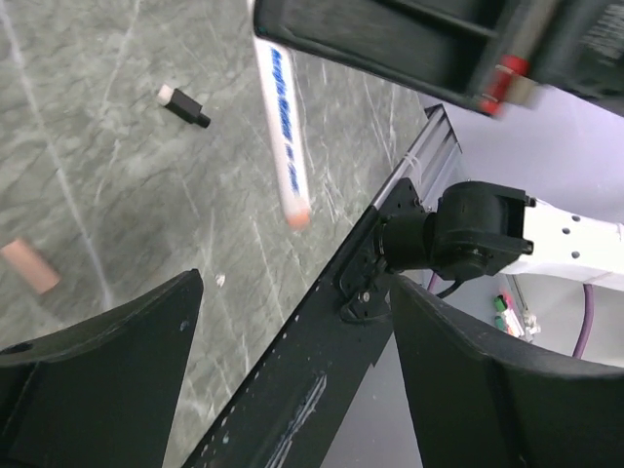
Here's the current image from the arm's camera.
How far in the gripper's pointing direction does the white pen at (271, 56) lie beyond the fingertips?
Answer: 51 mm.
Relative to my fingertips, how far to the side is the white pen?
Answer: Left 8 mm.
